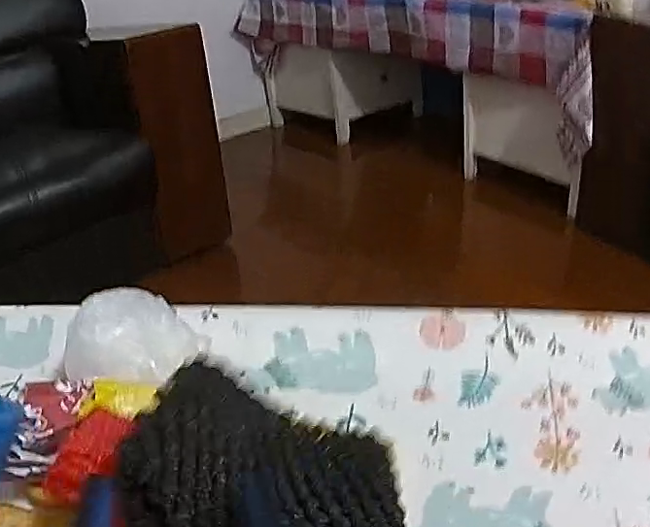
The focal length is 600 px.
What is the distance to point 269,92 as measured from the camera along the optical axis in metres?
2.277

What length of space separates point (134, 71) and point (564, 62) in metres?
0.988

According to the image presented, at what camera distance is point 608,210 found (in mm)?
1354

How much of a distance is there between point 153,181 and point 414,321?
102.2 cm

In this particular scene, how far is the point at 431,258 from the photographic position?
4.511 ft

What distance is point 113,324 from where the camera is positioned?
9.77 inches

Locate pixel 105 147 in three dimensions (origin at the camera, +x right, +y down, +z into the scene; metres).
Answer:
(-0.440, -0.249, 1.160)

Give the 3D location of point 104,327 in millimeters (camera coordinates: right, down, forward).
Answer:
(-96, 27, 247)

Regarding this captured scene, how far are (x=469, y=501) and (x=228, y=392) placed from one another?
12.3cm

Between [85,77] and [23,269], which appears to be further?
[85,77]

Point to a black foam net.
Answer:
(260, 473)

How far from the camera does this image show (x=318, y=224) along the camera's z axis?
1.546 m

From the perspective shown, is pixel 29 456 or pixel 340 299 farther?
pixel 340 299

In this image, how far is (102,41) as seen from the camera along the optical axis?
3.821 feet

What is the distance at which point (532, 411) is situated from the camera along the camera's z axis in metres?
0.259

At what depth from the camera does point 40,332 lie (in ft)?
1.032

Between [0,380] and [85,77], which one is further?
[85,77]

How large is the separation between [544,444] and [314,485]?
153mm
